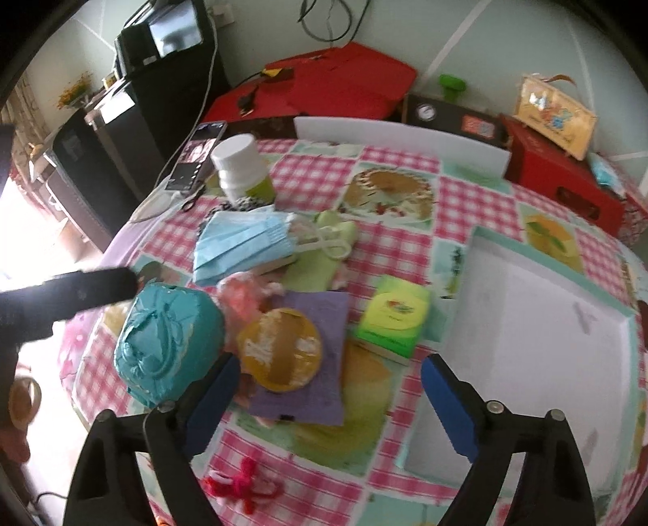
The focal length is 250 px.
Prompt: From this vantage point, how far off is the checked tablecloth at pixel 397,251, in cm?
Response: It's about 25cm away.

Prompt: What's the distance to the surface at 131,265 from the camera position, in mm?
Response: Its depth is about 278mm.

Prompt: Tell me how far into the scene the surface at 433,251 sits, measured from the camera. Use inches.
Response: It's about 10in away.

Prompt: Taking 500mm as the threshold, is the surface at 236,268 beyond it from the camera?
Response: nope

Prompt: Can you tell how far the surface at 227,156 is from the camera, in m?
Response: 0.21m, roughly.

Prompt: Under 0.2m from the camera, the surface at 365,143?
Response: nope

